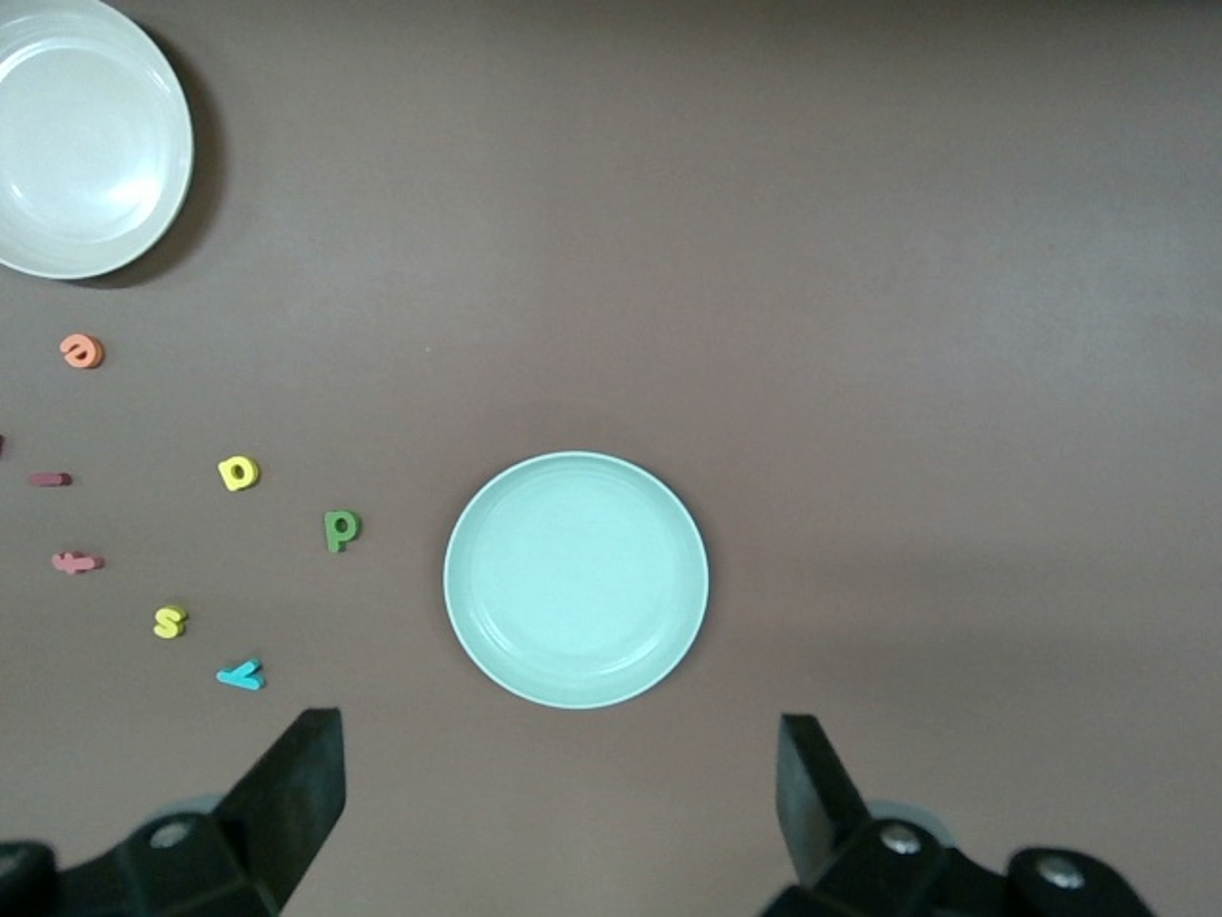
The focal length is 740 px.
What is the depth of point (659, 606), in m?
0.572
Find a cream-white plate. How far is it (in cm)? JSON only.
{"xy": [96, 119], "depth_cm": 54.8}
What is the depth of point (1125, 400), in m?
0.553
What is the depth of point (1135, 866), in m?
0.591
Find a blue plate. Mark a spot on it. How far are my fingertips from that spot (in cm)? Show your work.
Where the fingertips would meet: pixel (567, 730), depth ≈ 16.4 cm
Blue plate: pixel (575, 558), depth ≈ 57.2 cm
Forward = object depth − fingertip depth = 57.2 − 16.4 = 40.8 cm
Right of the fingertips ≈ -2.0 cm
Down from the fingertips ≈ 1.5 cm
Total distance = √(forward² + right² + down²) = √(40.8² + (-2.0)² + 1.5²) = 40.9 cm
